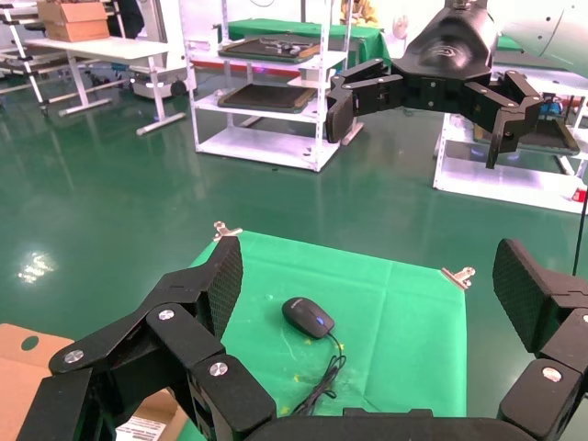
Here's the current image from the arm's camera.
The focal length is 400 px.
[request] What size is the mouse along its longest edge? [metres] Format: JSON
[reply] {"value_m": 0.086}
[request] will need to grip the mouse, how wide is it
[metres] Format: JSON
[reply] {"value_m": 0.050}
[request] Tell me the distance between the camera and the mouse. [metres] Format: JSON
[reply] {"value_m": 0.669}
